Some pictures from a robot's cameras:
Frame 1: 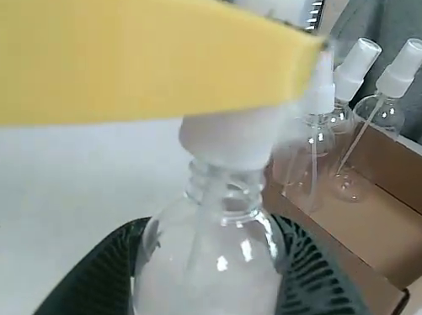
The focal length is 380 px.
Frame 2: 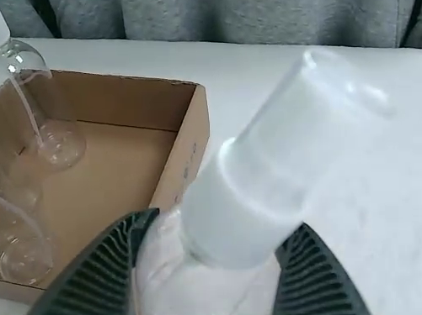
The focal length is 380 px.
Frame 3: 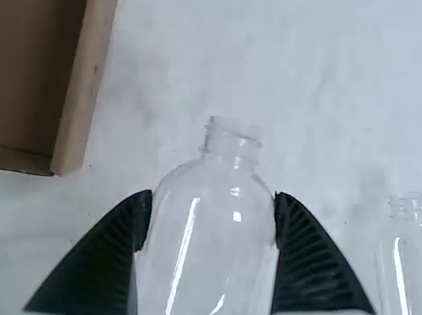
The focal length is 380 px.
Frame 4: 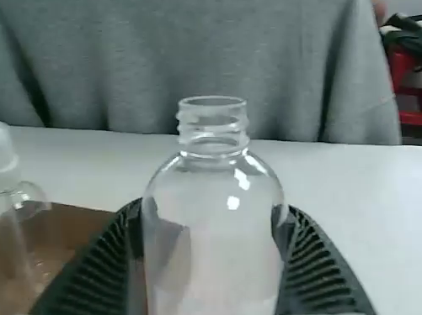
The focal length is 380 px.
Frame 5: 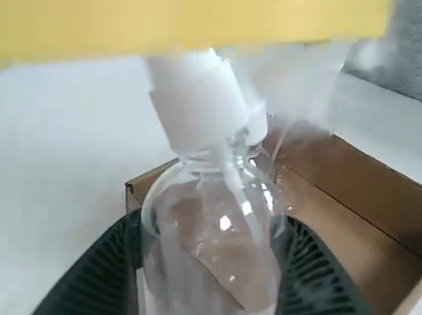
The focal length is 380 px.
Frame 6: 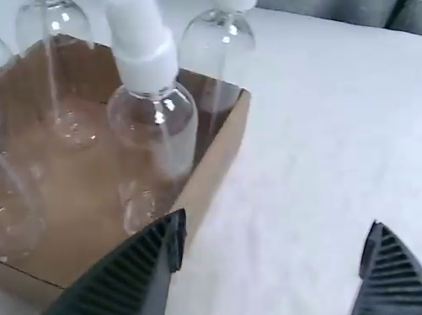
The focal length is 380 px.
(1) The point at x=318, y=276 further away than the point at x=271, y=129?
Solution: no
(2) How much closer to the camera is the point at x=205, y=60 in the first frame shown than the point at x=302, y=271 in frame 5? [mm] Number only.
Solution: 34
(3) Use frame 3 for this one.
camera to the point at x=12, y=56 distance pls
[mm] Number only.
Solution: 201
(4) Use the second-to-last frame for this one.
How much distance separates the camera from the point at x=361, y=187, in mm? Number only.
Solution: 285
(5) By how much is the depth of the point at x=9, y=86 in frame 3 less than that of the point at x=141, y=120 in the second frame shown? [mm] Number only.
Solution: 125
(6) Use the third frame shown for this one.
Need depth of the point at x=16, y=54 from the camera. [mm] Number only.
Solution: 202
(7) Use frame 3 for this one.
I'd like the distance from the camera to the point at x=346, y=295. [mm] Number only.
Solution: 88
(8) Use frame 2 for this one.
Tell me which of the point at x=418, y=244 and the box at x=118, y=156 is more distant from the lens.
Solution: box at x=118, y=156
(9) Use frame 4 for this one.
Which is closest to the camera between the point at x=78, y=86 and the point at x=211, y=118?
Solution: point at x=211, y=118
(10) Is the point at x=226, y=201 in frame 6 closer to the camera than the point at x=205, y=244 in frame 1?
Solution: no
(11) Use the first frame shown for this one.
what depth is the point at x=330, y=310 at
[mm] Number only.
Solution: 85
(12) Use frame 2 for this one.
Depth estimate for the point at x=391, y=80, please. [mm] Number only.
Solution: 347
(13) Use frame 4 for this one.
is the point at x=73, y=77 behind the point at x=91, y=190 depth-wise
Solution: yes
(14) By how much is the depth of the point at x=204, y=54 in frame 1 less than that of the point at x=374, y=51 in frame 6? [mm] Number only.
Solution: 381
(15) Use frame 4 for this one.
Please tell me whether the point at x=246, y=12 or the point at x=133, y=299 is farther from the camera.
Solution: point at x=246, y=12
